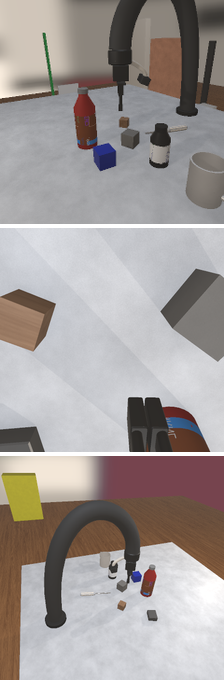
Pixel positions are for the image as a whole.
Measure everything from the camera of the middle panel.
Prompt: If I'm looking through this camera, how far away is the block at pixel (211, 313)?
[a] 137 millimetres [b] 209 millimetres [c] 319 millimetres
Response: [a] 137 millimetres

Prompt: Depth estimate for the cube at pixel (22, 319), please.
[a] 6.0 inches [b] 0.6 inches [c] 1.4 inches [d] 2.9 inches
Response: [a] 6.0 inches

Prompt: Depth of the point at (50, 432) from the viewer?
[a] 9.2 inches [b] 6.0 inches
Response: [a] 9.2 inches

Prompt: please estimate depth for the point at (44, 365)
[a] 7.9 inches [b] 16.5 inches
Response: [a] 7.9 inches

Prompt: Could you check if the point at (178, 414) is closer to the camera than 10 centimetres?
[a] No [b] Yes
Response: [a] No

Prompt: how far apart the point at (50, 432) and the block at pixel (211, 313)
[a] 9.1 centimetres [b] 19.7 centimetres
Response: [b] 19.7 centimetres

